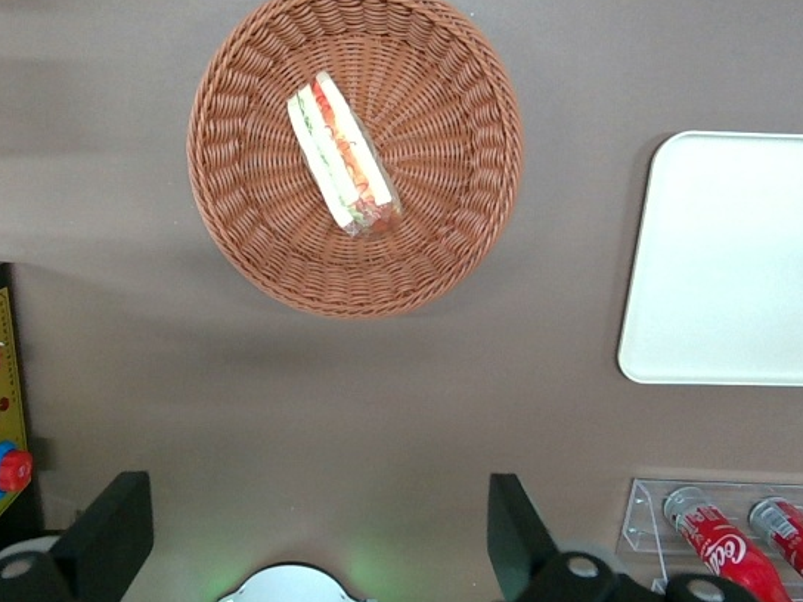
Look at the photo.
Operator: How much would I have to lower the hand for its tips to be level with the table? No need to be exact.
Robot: 0.43 m
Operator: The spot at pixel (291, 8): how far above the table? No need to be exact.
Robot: 0.05 m
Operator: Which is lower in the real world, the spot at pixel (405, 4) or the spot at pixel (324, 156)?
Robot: the spot at pixel (405, 4)
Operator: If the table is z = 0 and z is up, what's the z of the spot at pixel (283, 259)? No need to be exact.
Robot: 0.02 m
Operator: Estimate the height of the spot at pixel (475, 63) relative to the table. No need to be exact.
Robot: 0.05 m
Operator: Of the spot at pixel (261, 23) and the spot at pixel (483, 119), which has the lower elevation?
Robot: the spot at pixel (483, 119)
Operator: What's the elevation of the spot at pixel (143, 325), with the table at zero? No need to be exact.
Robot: 0.00 m
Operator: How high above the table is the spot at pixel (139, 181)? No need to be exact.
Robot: 0.00 m
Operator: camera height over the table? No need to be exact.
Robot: 0.57 m
